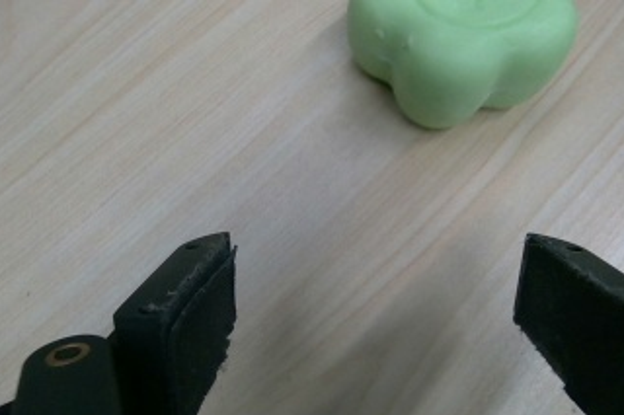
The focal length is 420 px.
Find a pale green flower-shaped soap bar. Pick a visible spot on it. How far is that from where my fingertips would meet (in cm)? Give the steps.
Where the fingertips would meet: pixel (375, 262), depth ≈ 11.4 cm
Pale green flower-shaped soap bar: pixel (465, 53), depth ≈ 11.0 cm
Forward = object depth − fingertip depth = 11.0 − 11.4 = -0.4 cm
Right of the fingertips ≈ 2.3 cm
Down from the fingertips ≈ -5.5 cm
Straight-line distance = √(forward² + right² + down²) = √((-0.4)² + 2.3² + (-5.5)²) = 6.0 cm
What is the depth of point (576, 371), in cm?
7.8
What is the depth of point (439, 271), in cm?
13.1
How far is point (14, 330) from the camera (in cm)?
12.7
